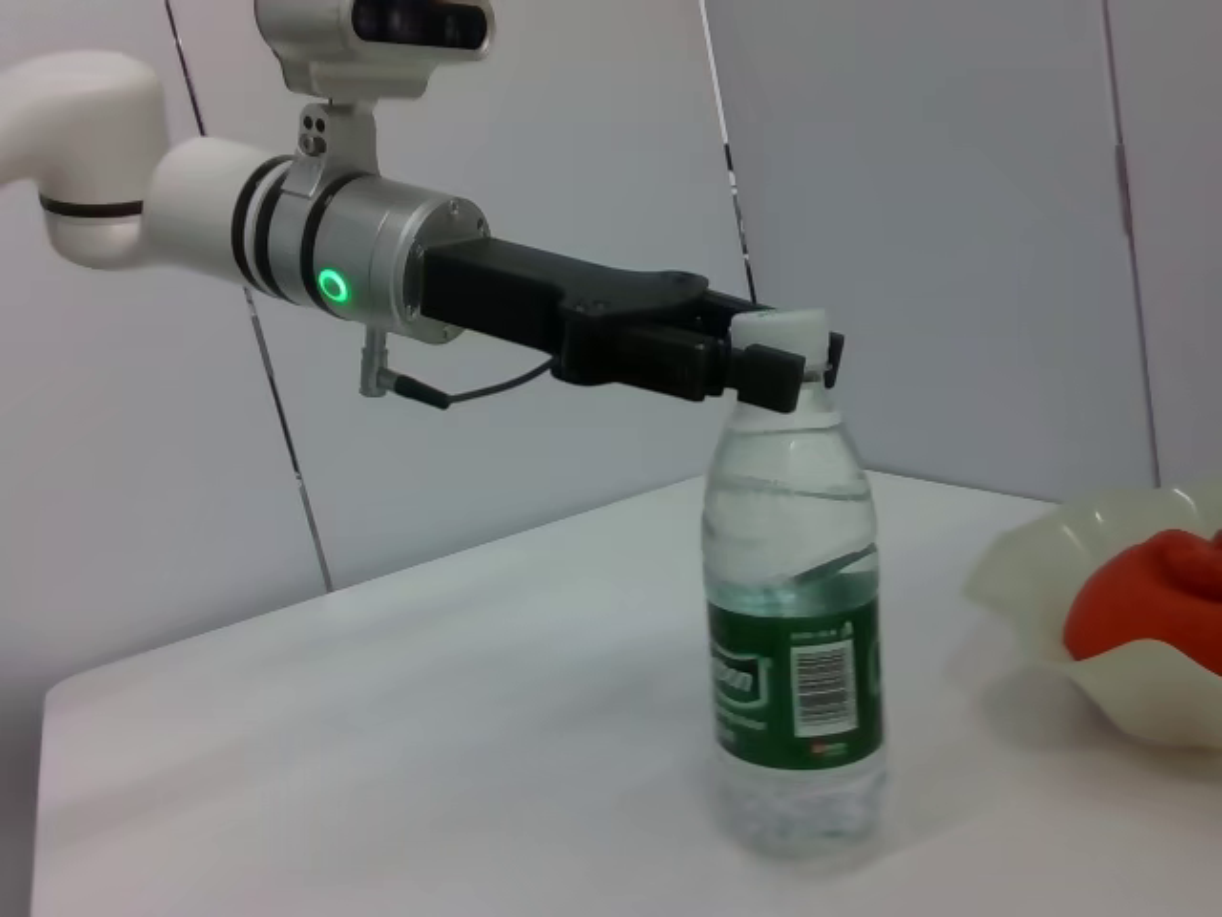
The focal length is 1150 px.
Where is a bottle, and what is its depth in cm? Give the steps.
Location: (791, 526)
Endpoints: (778, 312), (805, 855)
Apparent size = √((805 − 778)² + (855 − 312)²) = 544 px
Real size ≈ 19.2 cm
Depth = focal length × real size / apparent size = 1150 × 19.2 / 544 = 40.6 cm
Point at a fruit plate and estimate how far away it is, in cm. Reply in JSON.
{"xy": [1165, 698], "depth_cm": 38.7}
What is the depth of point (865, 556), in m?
0.385
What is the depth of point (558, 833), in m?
0.457
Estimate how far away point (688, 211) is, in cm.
96.3
